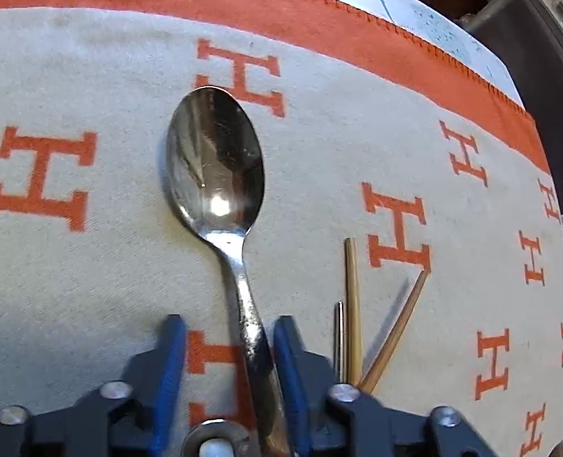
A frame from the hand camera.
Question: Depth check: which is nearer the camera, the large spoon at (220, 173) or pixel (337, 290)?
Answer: The large spoon at (220, 173) is closest.

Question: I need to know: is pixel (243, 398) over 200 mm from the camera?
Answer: no

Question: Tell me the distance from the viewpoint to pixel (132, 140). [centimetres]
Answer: 13.5 cm or so.

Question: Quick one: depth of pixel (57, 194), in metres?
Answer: Roughly 0.116 m from the viewpoint.

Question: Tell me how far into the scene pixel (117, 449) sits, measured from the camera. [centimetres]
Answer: 5.8 cm or so.

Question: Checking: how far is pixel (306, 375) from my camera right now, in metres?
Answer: Depth: 0.087 m.

